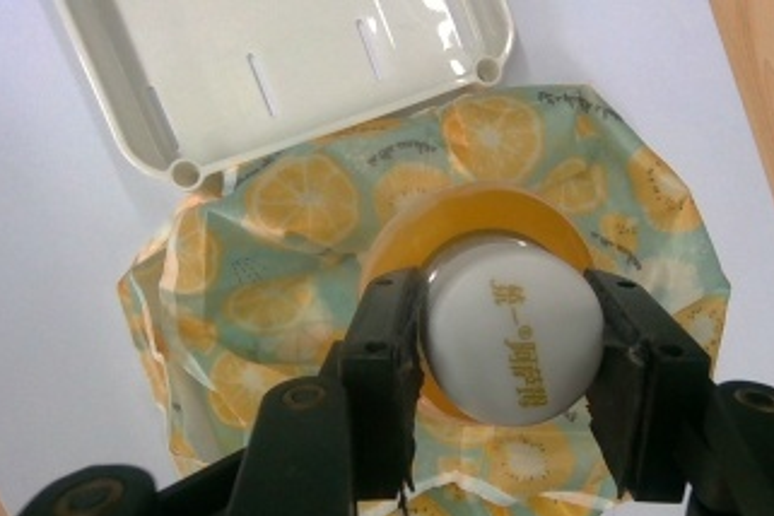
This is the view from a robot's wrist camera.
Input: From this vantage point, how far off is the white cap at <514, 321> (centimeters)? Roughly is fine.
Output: Estimated at 9 centimeters.
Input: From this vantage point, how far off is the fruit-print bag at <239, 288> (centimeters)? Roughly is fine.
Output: Estimated at 26 centimeters.
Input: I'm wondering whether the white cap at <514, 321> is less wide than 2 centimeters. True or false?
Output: False
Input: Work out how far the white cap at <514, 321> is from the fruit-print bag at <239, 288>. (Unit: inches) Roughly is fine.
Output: About 8 inches apart.
